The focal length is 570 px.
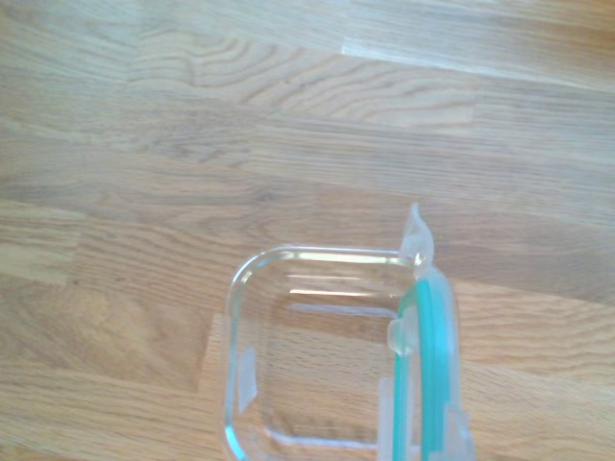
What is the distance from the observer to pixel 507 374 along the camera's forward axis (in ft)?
1.168

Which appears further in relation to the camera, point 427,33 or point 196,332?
point 427,33

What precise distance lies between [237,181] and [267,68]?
0.089m

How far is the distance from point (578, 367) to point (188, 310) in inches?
9.66

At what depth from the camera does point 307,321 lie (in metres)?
0.368

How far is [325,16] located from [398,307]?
0.223 metres

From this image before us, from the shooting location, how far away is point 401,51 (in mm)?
421

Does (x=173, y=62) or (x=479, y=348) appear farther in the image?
(x=173, y=62)

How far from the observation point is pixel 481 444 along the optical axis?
34.6 cm

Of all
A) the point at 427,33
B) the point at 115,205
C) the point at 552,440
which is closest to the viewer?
the point at 552,440

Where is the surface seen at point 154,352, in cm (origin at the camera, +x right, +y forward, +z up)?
(-10.2, 36.6, -7.5)

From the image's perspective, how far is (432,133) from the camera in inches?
15.83

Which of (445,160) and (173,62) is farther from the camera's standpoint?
(173,62)

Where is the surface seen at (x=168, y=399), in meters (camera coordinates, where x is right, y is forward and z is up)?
(-0.091, 0.358, -0.102)

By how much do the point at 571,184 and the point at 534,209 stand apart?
31 mm

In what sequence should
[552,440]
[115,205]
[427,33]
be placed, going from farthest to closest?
1. [427,33]
2. [115,205]
3. [552,440]

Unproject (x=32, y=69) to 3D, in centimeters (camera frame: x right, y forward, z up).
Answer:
(-20.9, 42.7, 12.1)

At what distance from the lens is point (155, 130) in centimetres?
41.0

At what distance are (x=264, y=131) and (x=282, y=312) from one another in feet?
0.425

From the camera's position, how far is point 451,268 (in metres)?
0.375

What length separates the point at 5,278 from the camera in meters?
0.383

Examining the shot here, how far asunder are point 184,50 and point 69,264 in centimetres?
17.5

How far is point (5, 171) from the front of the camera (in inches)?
15.93
